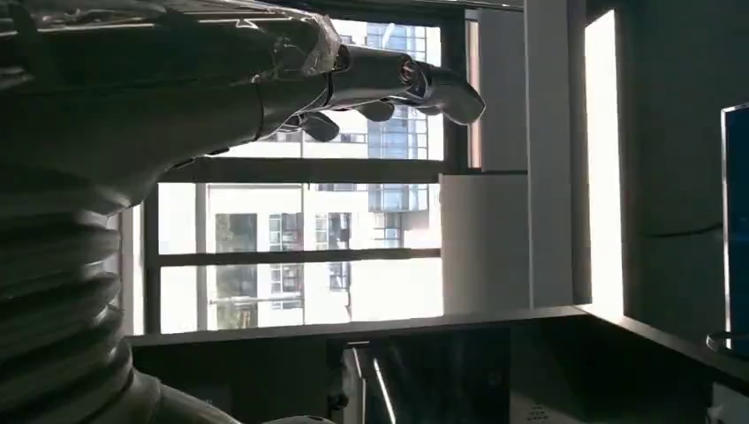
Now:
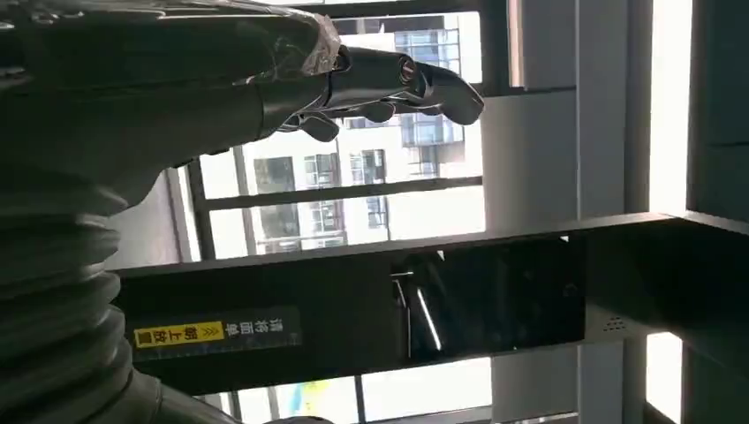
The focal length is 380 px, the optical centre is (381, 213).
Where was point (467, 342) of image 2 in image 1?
out of view
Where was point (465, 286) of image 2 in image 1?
[397, 371]
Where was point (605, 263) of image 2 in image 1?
[527, 354]
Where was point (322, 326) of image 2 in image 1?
[254, 406]
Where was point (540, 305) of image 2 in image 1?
[467, 392]
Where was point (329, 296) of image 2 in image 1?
[264, 376]
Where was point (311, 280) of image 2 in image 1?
[248, 359]
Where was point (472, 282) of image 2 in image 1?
[404, 367]
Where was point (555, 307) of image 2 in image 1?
[481, 395]
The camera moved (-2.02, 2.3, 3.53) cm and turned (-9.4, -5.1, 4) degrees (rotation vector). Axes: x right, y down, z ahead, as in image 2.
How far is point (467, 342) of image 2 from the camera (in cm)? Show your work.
Same point in image 1: out of view, so can't triangulate
Estimated depth ≈ 37.1 cm
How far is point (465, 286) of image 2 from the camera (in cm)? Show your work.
Same point in image 1: (397, 371)
Lens distortion: small
Without the rotation = (397, 371) rotated by (9.4, 5.1, -4) degrees = (438, 300)
Shift in x = 438 − 465 = -27 px
Pixels from centre = 438 − 381 = 57 px
Depth = (focal length × move right − pixels from centre × move ahead) ÷ shift = (380 × (-2.02) − 57 × 3.53) ÷ (-27) = (-767.6 − 201.21) ÷ (-27) = -968.81 ÷ (-27) = 35.9 cm
